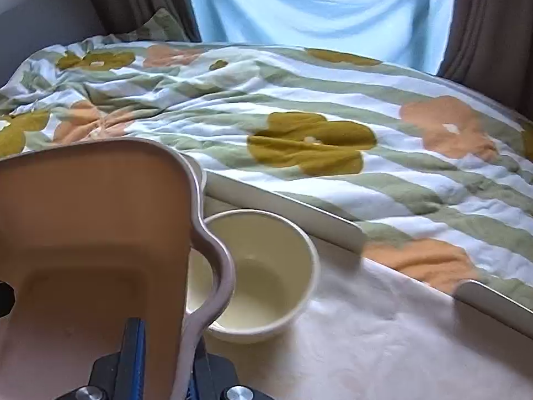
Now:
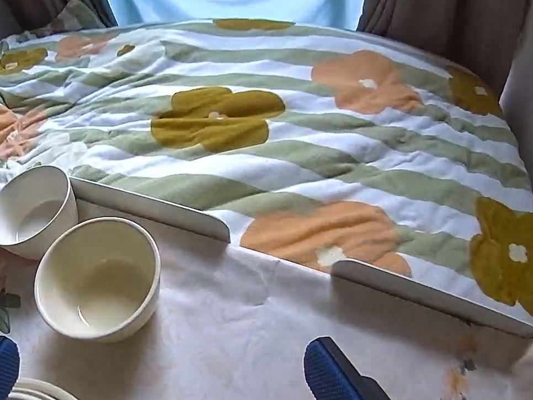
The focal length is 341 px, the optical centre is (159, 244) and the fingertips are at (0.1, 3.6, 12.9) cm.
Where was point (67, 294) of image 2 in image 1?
[196, 287]
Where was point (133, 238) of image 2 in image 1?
[285, 237]
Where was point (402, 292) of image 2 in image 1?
[508, 319]
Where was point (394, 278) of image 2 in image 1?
[507, 304]
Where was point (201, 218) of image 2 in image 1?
[343, 227]
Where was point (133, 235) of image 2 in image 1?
[286, 233]
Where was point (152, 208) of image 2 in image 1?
[291, 212]
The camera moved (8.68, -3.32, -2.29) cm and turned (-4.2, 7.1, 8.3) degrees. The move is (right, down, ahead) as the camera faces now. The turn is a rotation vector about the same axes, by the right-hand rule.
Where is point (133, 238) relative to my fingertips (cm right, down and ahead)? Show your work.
In image 1: (285, 237)
Lens distortion: small
Corrected for the turn = (285, 237) rotated by (4.2, -7.1, -8.3) degrees = (236, 198)
Disparity in x = 236 − 133 = 103 px
Pixels from centre = 236 − 159 = 77 px
Depth = (focal length × move right − pixels from centre × move ahead) / disparity = (341 × 8.68 − 77 × (-2.29)) / 103 = (2959.88 − (-176.33)) / 103 = 3136.21 / 103 = 30.4 cm
Right of the camera = (x − centre x) × depth / focal length = (133 − 159) × 30.4 / 341 = -2.3 cm
Down from the camera = (y − centre y) × depth / focal length = (238 − 244) × 30.4 / 341 = -0.5 cm
Offset = (right, down, depth) − fingertips = (-2.3, -0.5, 30.4) − (0.1, 3.6, 12.9) = (-2.4, -4.1, 17.5) cm
Between the fingers? no
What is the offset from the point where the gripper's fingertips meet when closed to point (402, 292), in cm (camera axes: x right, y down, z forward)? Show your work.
In image 1: (508, 319)
Lens distortion: large, but it mostly cancels out here
Corrected for the turn = (508, 319) rotated by (4.2, -7.1, -8.3) degrees = (433, 244)
Disparity in y = 244 − 292 = -48 px
Pixels from centre = 244 − 244 = 0 px
Depth = (focal length × move down − pixels from centre × move ahead) / disparity = (341 × (-3.32) − 0 × (-2.29)) / (-48) = (-1132.12 − 0) / (-48) = -1132.12 / (-48) = 23.6 cm
Right of the camera ≈ 20.9 cm
Down from the camera ≈ 4.1 cm
Offset = (right, down, depth) − fingertips = (20.9, 4.1, 23.6) − (0.1, 3.6, 12.9) = (20.8, 0.5, 10.7) cm
Between the fingers? no
